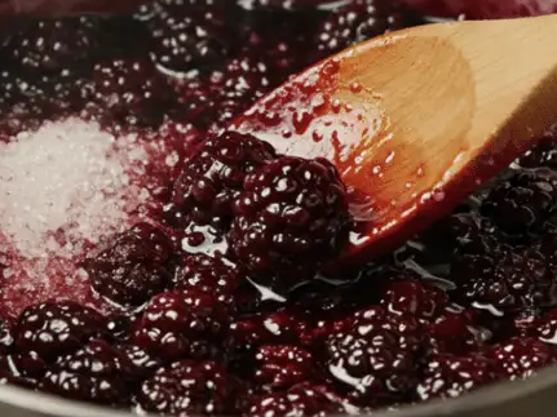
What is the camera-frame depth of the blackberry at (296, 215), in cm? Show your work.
Edge pixels: (282, 156), (282, 290)
Physical size across the view ~ 2.1 cm
Size in pixels = 290 - 156 = 134 px
Focal length ~ 3670 px
Depth = focal length * physical size / size in pixels = 3670 * 2.1 / 134 = 57.5 cm
